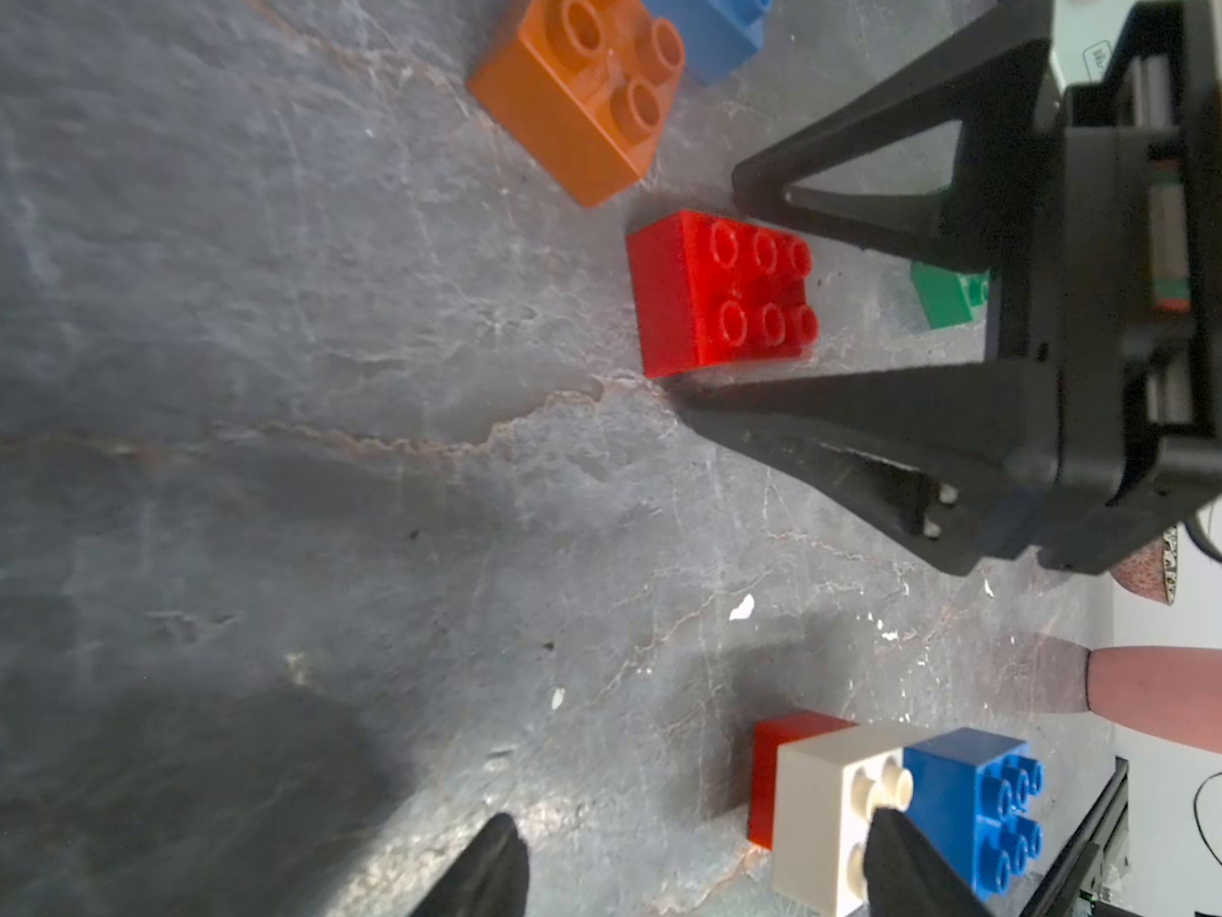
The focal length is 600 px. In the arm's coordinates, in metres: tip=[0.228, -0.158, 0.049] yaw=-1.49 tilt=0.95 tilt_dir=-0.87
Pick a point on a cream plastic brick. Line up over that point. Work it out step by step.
Cream plastic brick: at (844, 777)
Going straight down, the gripper lands at: (541, 759)
Gap right in the picture ~ 0.055 m
Gap up in the picture ~ -0.010 m
Picture right, in the arm's axes = (cos(yaw), sin(yaw)) = (cos(-1.49), sin(-1.49)) = (0.081, -0.997)
Picture up, in the arm's axes = (-sin(yaw), cos(yaw)) = (0.997, 0.081)
Move = gap right * picture right + gap up * picture up = 0.055 * (0.081, -0.997) + (-0.010) * (0.997, 0.081) = (-0.006, -0.056) m
New position = tip + move = (0.228, -0.158) + (-0.006, -0.056) = (0.222, -0.214) m
Length of the move = sqrt((-0.006)**2 + (-0.056)**2) = 0.056 m
Lined up before the move (within 0.02 m)? 0.056 >= 0.02, so no
